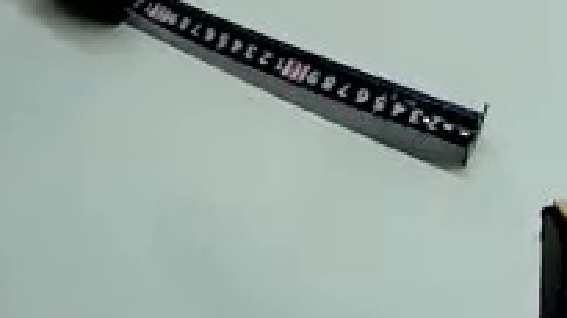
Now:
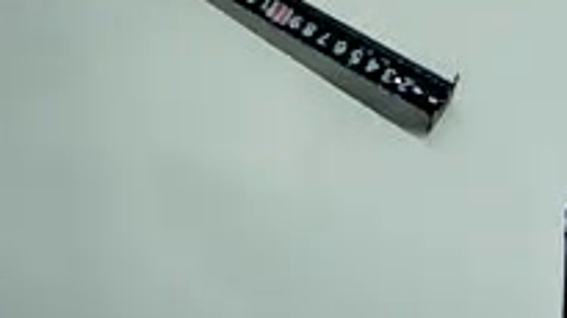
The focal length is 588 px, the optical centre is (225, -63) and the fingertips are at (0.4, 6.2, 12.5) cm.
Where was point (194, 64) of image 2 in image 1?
[210, 130]
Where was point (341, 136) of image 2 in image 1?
[363, 178]
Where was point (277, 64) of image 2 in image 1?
[295, 118]
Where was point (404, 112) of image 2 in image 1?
[437, 150]
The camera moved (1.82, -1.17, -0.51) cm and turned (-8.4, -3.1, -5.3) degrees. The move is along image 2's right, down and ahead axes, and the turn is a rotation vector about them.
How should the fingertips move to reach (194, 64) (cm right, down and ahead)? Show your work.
Match in image 1: (210, 130)
Lens distortion: small
Corrected for the turn = (210, 130) rotated by (8.4, 3.1, 5.3) degrees = (229, 38)
Parallax in x = 229 - 194 = 35 px
Pixels from centre = 229 - 225 = 4 px
Depth = (focal length * move right - pixels from centre * move ahead) / parallax = (588 * 1.82 - 4 * (-0.51)) / 35 = (1070.16 - (-2.04)) / 35 = 1072.2 / 35 = 30.6 cm
Right of the camera: about -1.6 cm
Down from the camera: about 6.8 cm
From the fingertips = (right, down, depth) - fingertips = (-1.6, 6.8, 30.6) - (0.4, 6.2, 12.5) = (-2.0, 0.6, 18.1) cm
Would the fingertips close on that exact spot? no
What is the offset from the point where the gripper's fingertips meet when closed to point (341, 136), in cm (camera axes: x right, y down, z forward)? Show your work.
Match in image 1: (363, 178)
Lens distortion: too large to triangulate
Estimated depth: about 27.1 cm
Right of the camera: about 5.6 cm
Down from the camera: about 9.7 cm
From the fingertips = (right, down, depth) - fingertips = (5.6, 9.7, 27.1) - (0.4, 6.2, 12.5) = (5.2, 3.5, 14.6) cm
Would the fingertips close on that exact spot? no
